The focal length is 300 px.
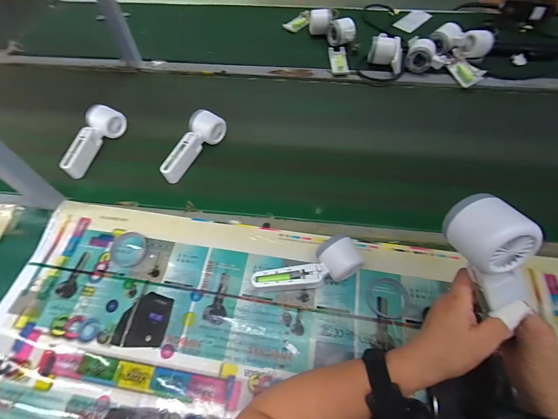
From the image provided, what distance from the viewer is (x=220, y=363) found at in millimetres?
417

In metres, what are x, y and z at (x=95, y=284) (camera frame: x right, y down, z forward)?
(-0.292, 0.119, 0.483)

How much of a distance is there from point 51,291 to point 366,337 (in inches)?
19.27

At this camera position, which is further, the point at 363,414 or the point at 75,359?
the point at 75,359

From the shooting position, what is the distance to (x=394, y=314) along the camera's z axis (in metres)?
0.441

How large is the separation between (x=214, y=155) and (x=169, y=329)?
401 millimetres

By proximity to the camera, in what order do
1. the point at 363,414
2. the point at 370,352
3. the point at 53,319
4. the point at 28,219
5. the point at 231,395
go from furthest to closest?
the point at 28,219 > the point at 53,319 > the point at 231,395 > the point at 370,352 > the point at 363,414

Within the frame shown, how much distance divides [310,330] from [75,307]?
359mm

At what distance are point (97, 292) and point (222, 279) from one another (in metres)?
0.197

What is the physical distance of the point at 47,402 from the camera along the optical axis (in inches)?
15.54

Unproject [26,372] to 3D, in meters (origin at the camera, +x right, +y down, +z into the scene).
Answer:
(-0.344, 0.222, 0.413)

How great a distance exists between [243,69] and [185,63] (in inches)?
6.15

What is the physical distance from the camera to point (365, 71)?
738mm

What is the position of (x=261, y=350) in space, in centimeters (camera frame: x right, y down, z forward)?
(-2.4, 19.8, 42.6)

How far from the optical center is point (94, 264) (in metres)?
0.503

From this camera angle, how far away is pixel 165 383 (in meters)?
0.406

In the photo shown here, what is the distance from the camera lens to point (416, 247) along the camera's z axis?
0.493 metres

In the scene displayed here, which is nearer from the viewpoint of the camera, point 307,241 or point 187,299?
point 187,299

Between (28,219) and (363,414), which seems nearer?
(363,414)

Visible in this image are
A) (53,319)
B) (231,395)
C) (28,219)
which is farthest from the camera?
(28,219)

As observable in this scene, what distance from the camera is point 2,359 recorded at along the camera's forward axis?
1.395ft

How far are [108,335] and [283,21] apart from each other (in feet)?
2.855

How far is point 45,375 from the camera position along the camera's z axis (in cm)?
41.2
